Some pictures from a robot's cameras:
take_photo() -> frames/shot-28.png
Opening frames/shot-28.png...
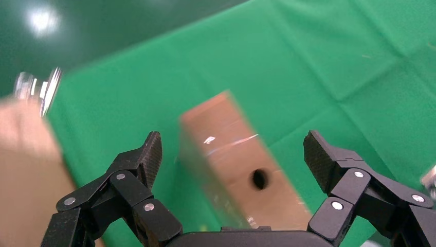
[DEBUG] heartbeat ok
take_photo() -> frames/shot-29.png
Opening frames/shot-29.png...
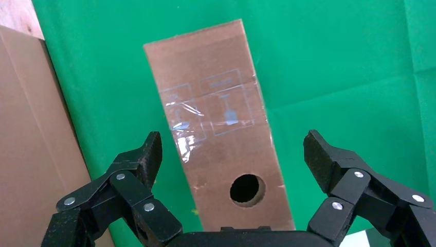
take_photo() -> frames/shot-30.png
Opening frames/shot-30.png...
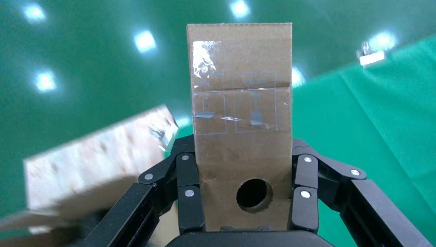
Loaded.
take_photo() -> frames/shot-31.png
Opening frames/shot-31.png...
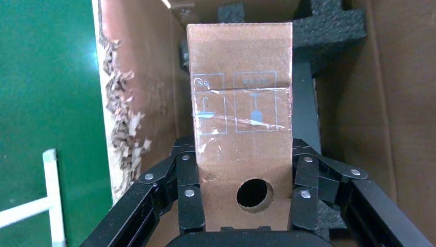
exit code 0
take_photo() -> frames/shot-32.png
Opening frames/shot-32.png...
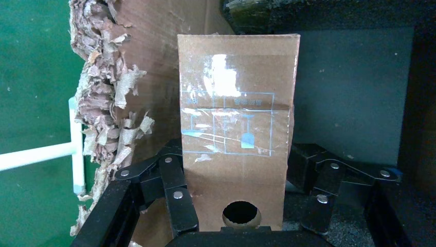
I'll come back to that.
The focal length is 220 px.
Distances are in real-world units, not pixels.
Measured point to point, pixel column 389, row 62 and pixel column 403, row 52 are 0.7 inches apart.
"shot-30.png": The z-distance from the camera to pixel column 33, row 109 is 24.8 inches.
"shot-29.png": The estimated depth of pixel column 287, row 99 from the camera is 14.5 inches.
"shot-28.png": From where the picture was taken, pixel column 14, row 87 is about 16.0 inches away.
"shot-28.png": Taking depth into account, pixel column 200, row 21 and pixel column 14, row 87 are 15.2 inches apart.
